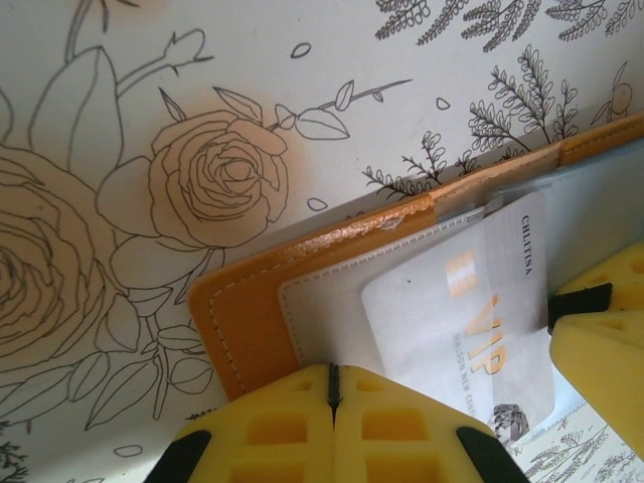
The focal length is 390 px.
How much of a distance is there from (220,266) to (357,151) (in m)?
0.037

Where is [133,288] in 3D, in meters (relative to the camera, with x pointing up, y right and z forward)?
(-0.009, -0.036, 0.073)

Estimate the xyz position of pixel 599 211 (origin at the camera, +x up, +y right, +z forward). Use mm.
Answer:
(9, 82, 116)

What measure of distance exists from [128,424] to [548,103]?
5.05 inches

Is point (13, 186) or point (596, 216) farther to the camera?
point (596, 216)

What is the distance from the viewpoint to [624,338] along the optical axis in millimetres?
91

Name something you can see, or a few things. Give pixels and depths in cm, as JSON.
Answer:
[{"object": "white VIP credit card", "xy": [473, 303], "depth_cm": 10.1}]

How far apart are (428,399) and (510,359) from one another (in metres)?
0.056

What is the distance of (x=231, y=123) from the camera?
71 mm

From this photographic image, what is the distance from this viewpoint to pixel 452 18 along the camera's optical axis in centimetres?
8.4

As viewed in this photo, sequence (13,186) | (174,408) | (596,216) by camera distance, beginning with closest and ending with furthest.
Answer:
(13,186) → (174,408) → (596,216)

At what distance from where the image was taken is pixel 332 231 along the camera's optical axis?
84 mm

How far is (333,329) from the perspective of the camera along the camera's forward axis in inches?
3.49

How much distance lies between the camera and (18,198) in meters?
0.061

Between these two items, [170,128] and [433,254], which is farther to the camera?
[433,254]

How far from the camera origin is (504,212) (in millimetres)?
97

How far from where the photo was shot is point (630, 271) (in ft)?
0.375
